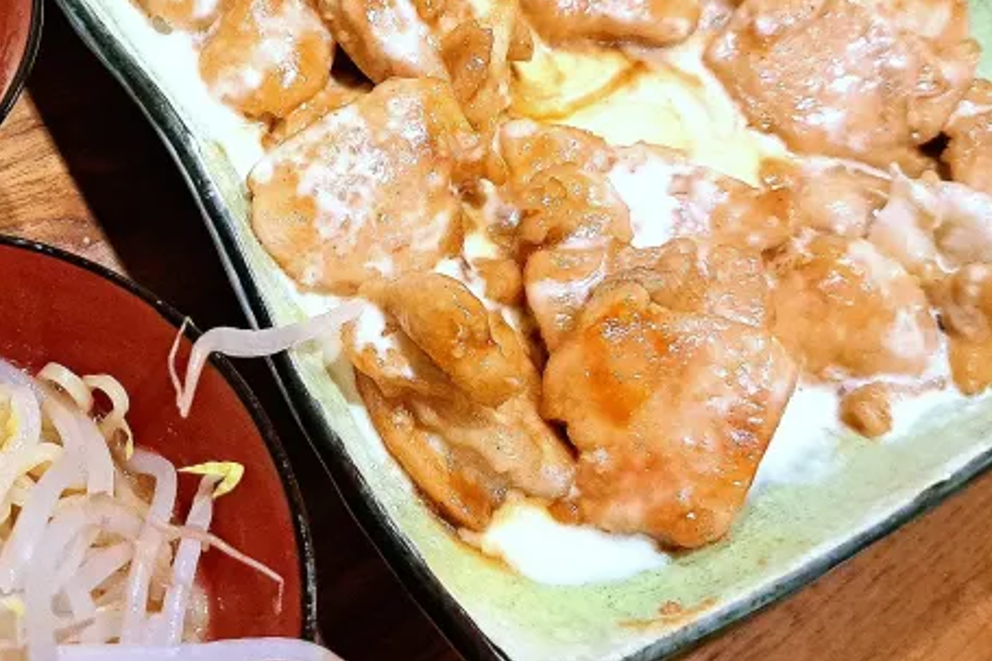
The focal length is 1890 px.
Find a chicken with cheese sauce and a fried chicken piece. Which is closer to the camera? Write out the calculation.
Chicken with cheese sauce: pixel (598, 112), depth ≈ 38.8 cm
Fried chicken piece: pixel (670, 391), depth ≈ 33.0 cm
Compare the depths: 33.0 < 38.8
Answer: fried chicken piece
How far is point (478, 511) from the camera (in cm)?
32.0
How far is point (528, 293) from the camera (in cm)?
34.9
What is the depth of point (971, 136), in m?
0.390
